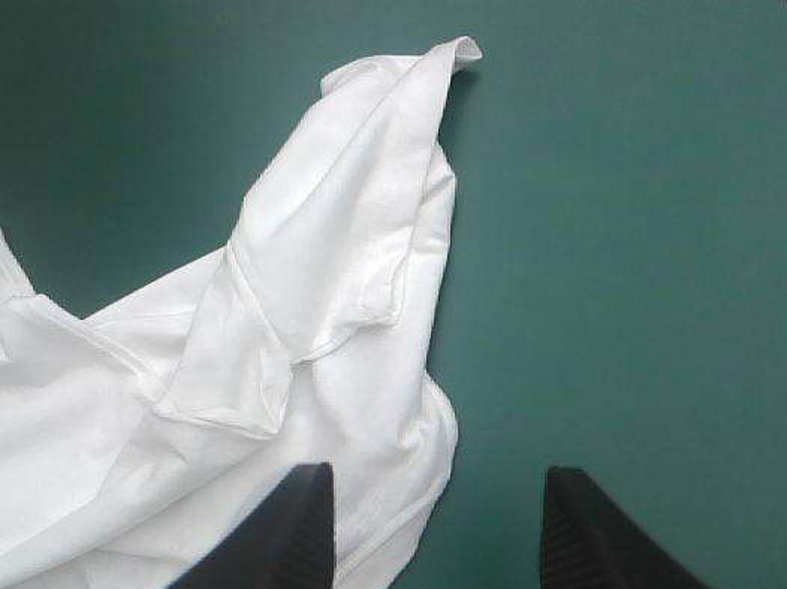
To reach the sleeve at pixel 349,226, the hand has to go left.
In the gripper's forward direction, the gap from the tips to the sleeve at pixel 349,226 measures 27 cm.
